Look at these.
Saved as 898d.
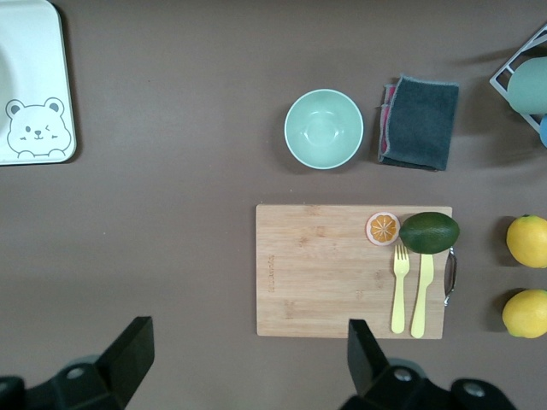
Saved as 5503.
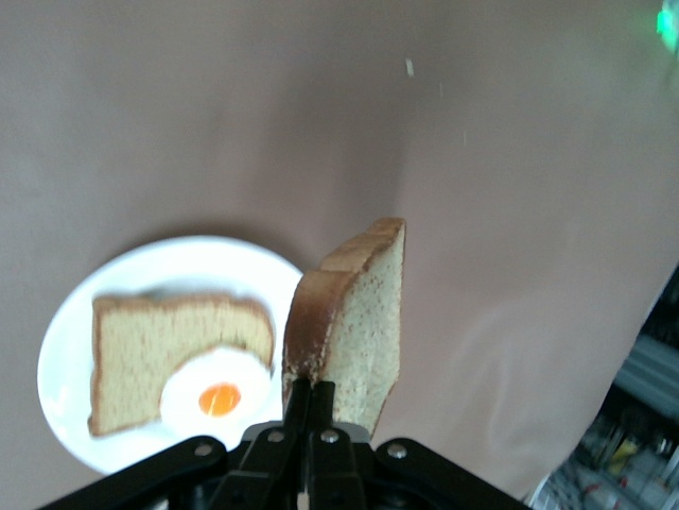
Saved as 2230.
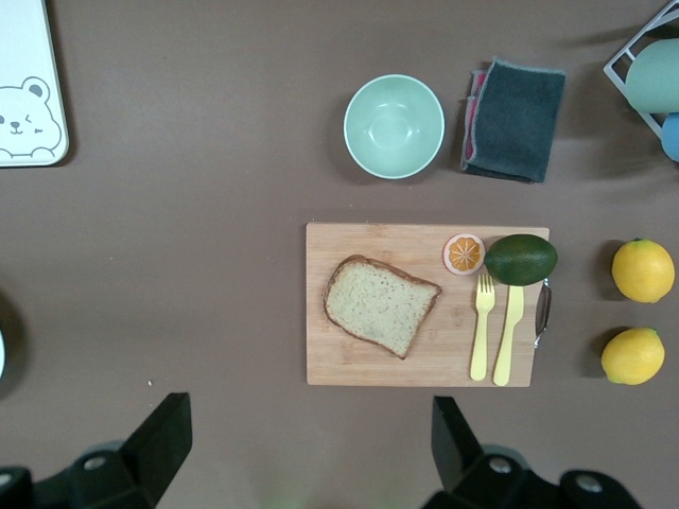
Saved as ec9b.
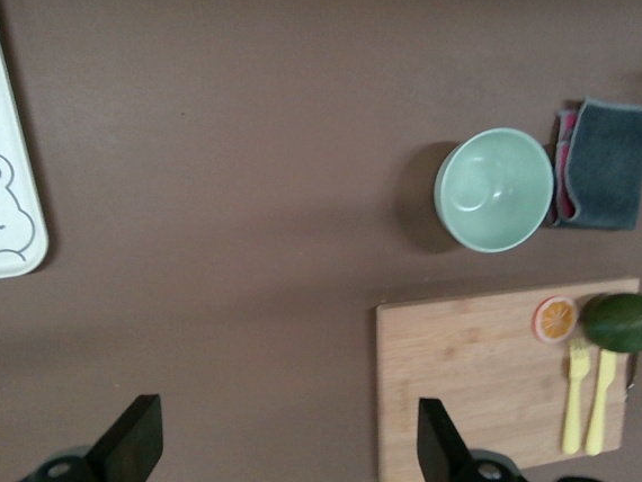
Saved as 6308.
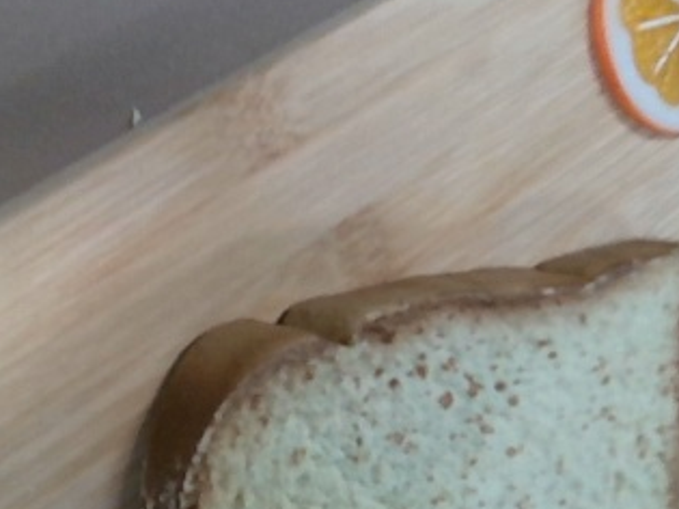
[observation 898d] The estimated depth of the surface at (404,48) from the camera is fifty-three centimetres.
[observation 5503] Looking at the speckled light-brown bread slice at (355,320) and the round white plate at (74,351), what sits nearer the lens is the speckled light-brown bread slice.
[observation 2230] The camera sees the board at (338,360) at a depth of sixty centimetres.
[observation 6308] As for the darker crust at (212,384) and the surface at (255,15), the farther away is the surface at (255,15).
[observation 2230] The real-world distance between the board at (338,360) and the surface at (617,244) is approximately forty-three centimetres.
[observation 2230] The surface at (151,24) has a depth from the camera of fifty-one centimetres.
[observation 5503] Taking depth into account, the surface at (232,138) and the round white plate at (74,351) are twenty centimetres apart.
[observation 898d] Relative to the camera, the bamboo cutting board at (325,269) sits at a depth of fifty-seven centimetres.
